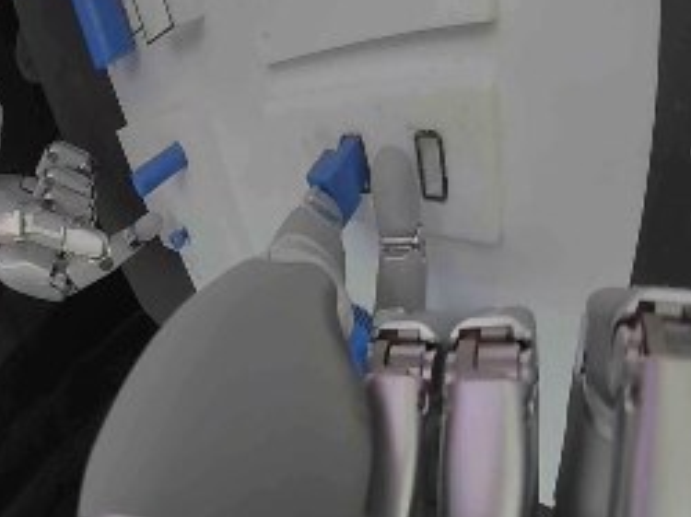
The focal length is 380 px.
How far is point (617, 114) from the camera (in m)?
0.097
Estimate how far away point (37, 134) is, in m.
0.814
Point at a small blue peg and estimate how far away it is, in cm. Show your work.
Location: (338, 172)
Edge pixels: (326, 151), (364, 195)
Span in pixels = √((364 − 326)² + (195 − 151)²) = 58 px
True span ≈ 2.3 cm
Depth = focal length × true span ÷ span in pixels = 380 × 2.3 ÷ 58 = 15.1 cm
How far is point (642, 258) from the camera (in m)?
0.113
